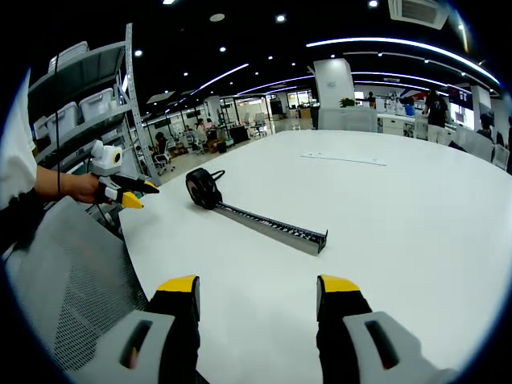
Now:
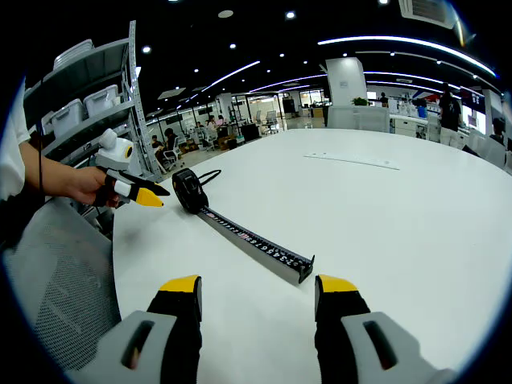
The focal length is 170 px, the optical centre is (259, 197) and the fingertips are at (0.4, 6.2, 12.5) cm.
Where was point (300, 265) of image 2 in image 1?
[317, 238]
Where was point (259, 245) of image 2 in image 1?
[280, 228]
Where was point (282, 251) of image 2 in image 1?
[301, 230]
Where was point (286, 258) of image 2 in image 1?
[305, 235]
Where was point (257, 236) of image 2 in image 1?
[276, 221]
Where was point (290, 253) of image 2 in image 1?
[307, 231]
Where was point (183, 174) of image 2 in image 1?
[199, 173]
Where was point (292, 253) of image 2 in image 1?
[309, 231]
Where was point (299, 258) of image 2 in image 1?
[315, 234]
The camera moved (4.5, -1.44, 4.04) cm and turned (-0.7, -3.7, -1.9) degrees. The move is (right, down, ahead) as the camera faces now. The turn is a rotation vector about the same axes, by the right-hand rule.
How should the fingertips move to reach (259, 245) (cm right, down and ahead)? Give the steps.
Match in image 1: (280, 228)
Lens distortion: small
With the camera's turn undone = (280, 228) rotated by (0.7, 3.7, 1.9) degrees = (290, 227)
Parallax in x = 290 - 259 = 31 px
Pixels from centre = 290 - 259 = 31 px
Depth = (focal length × move right - pixels from centre × move ahead) / parallax = (170 × 4.5 - 31 × 4.04) / 31 = (765 - 125.24) / 31 = 639.76 / 31 = 20.6 cm
Right of the camera ≈ 0.0 cm
Down from the camera ≈ 6.0 cm
Offset = (right, down, depth) - fingertips = (0.0, 6.0, 20.6) - (0.4, 6.2, 12.5) = (-0.4, -0.2, 8.1) cm
Between the fingers? no
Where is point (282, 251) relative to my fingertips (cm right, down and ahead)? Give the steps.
Match in image 1: (301, 230)
Lens distortion: small
With the camera's turn undone = (301, 230) rotated by (0.7, 3.7, 1.9) degrees = (312, 230)
Parallax in x = 312 - 282 = 30 px
Pixels from centre = 312 - 259 = 53 px
Depth = (focal length × move right - pixels from centre × move ahead) / parallax = (170 × 4.5 - 53 × 4.04) / 30 = (765 - 214.12) / 30 = 550.88 / 30 = 18.4 cm
Right of the camera ≈ 2.6 cm
Down from the camera ≈ 6.1 cm
Offset = (right, down, depth) - fingertips = (2.6, 6.1, 18.4) - (0.4, 6.2, 12.5) = (2.2, -0.1, 5.9) cm
Between the fingers? no
